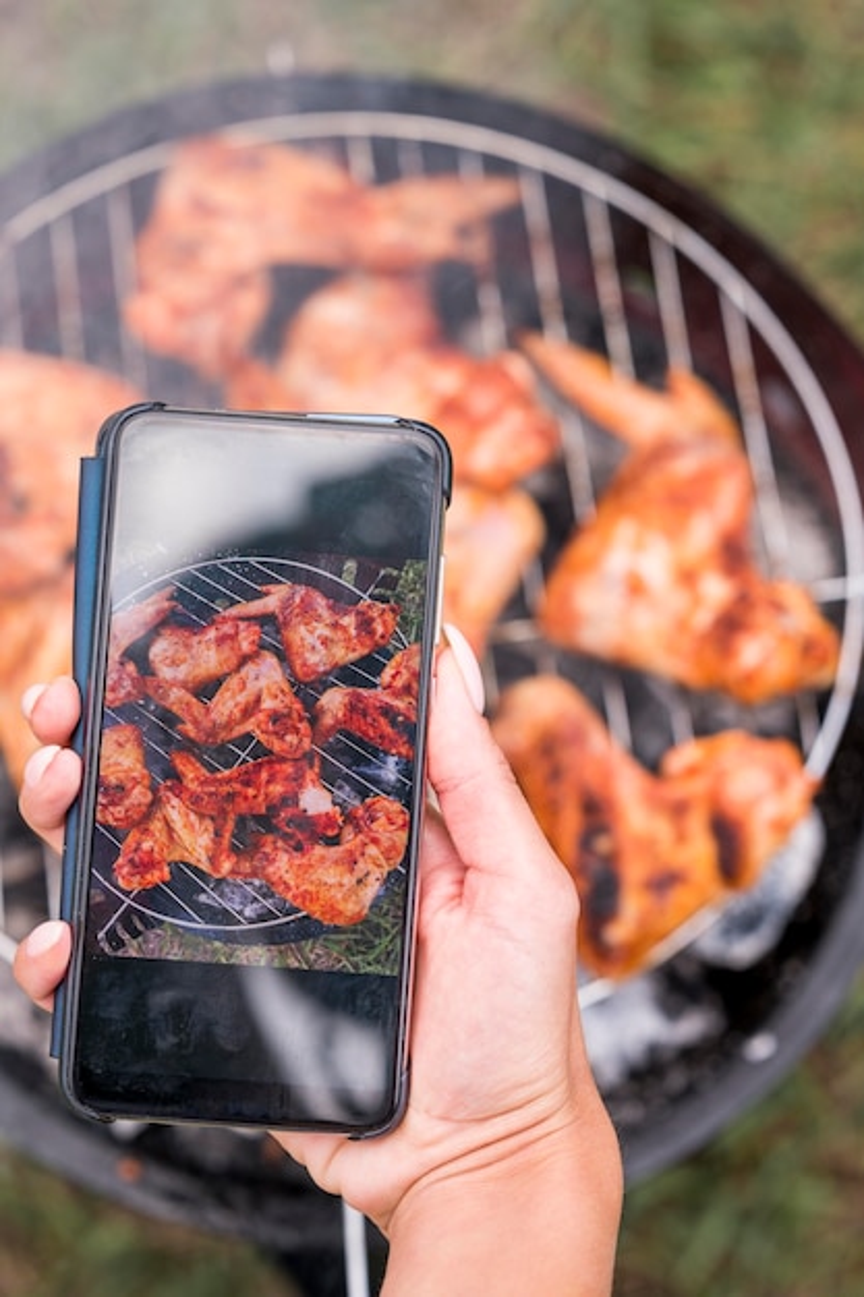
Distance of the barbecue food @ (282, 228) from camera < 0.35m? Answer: no
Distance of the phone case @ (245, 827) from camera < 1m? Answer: yes
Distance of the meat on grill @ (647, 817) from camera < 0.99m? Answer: yes
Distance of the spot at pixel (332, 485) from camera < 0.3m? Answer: no
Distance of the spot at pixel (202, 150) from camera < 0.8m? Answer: yes
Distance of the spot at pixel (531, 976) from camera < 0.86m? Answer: yes
